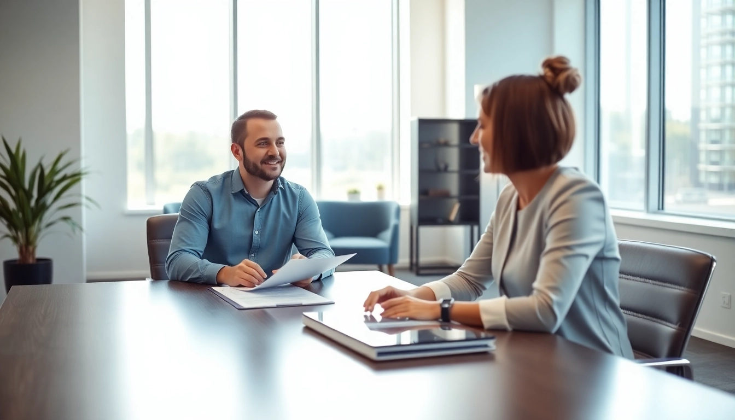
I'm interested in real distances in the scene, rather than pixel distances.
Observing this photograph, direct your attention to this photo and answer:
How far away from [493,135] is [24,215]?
464cm

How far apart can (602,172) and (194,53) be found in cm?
406

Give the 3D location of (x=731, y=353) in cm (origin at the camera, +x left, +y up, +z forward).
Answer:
(-212, -83, 412)

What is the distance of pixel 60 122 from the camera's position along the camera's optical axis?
19.3 ft

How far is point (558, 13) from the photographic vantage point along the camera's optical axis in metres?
6.75

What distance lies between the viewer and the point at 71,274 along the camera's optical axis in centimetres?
601

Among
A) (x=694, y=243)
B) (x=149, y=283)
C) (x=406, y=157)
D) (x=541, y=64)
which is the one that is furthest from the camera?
(x=406, y=157)

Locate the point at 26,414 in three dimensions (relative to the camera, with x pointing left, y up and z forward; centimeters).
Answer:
(48, -29, 100)

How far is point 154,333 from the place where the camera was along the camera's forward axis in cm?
151

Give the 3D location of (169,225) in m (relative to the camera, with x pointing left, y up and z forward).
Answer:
(0.72, -0.06, 2.57)

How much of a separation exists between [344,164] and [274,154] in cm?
503

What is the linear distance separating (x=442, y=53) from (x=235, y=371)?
6667 millimetres

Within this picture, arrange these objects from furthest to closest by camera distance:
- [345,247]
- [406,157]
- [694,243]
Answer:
[406,157] > [345,247] > [694,243]

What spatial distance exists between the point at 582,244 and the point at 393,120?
6.31 m

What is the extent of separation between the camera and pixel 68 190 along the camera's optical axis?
5.87m

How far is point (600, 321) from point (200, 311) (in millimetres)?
945

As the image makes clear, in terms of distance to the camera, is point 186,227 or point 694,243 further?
point 694,243

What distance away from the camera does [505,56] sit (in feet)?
22.4

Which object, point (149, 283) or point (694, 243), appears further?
point (694, 243)

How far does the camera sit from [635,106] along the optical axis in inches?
225

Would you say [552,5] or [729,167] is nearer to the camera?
[729,167]

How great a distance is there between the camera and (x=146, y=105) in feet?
22.5

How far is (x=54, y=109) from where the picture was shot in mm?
5879
